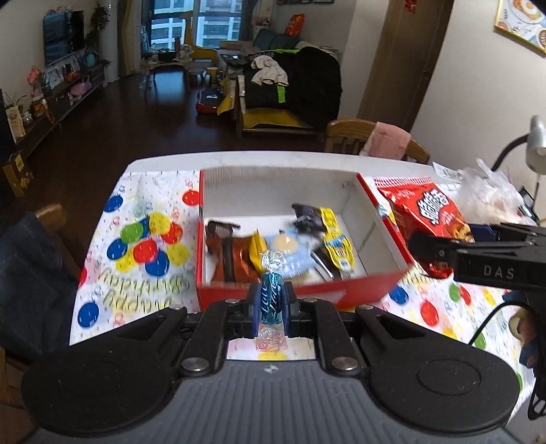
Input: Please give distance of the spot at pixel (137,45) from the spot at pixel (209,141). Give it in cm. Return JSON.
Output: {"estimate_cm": 333}
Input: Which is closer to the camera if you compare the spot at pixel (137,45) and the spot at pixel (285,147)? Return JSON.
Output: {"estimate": "spot at pixel (285,147)"}
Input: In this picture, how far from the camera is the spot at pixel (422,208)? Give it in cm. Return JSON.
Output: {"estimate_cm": 19}
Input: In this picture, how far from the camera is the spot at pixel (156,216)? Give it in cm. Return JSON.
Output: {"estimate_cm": 44}
